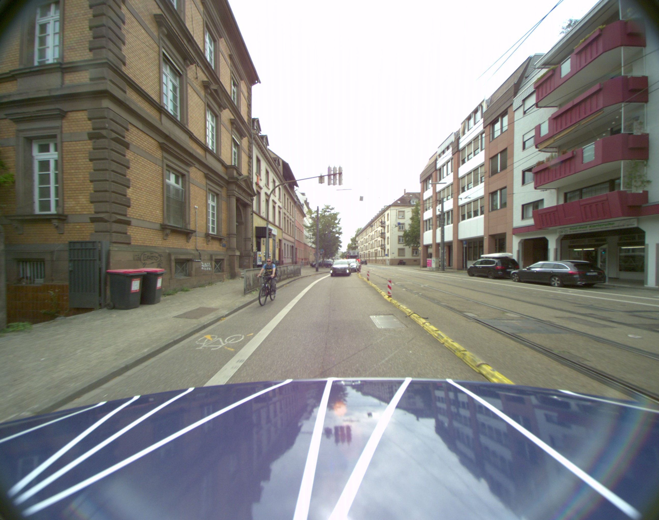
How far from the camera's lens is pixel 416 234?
50651 millimetres

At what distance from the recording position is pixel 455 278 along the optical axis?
19.2 meters

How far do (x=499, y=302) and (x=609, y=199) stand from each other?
9307 millimetres

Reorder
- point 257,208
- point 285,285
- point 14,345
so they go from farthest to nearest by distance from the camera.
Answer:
point 257,208
point 285,285
point 14,345

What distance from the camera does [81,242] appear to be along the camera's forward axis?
657cm

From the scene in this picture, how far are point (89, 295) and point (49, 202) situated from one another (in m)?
3.54

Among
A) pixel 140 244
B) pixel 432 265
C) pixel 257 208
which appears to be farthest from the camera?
pixel 432 265

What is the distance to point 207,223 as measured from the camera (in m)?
11.8

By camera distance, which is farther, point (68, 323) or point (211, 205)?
point (211, 205)

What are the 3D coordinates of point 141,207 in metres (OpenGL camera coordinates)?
(-6.28, 1.84, -7.70)

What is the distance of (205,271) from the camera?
438 inches

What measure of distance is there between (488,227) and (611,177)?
10049 millimetres

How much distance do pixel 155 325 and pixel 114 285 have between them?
1.68m

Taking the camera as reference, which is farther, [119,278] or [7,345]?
[119,278]

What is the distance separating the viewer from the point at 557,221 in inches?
560

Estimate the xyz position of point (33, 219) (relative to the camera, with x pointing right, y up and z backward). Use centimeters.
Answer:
(-907, 131, -706)

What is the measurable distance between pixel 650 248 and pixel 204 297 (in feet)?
66.6

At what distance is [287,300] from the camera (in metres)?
9.64

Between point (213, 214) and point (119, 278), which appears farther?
point (213, 214)

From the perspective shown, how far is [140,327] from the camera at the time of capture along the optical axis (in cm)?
547

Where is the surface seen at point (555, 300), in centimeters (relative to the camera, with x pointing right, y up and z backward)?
(865, -147, -890)

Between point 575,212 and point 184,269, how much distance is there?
20553 mm

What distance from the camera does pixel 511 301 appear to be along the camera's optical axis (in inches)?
350
